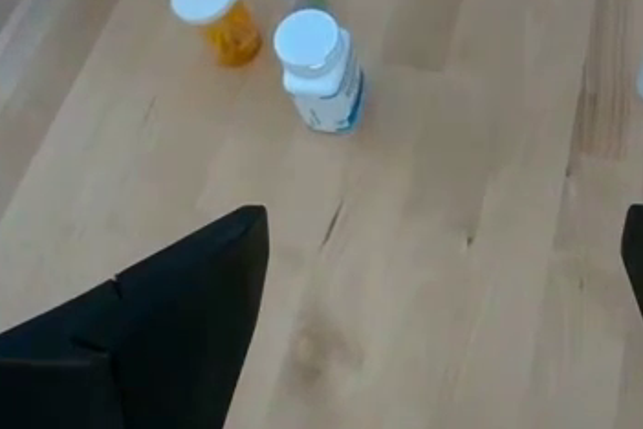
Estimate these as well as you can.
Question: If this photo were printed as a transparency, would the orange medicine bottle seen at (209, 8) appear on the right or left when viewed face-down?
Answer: right

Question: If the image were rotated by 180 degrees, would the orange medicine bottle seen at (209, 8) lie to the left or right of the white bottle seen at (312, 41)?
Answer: right

